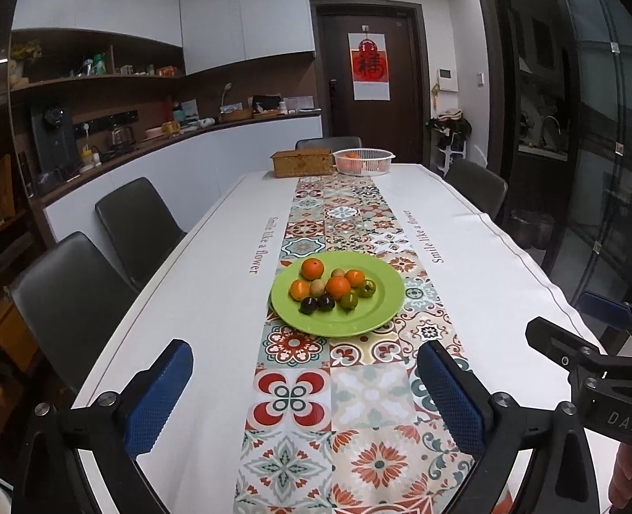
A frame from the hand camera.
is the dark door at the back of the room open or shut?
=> it's shut
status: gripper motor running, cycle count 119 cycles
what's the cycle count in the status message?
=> the cycle count is 119 cycles.
For this image, determine the depth of the point at (x=394, y=161). I need it in m.
=> Around 2.444 m.
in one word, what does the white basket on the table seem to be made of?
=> plastic
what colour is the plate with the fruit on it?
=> lime green
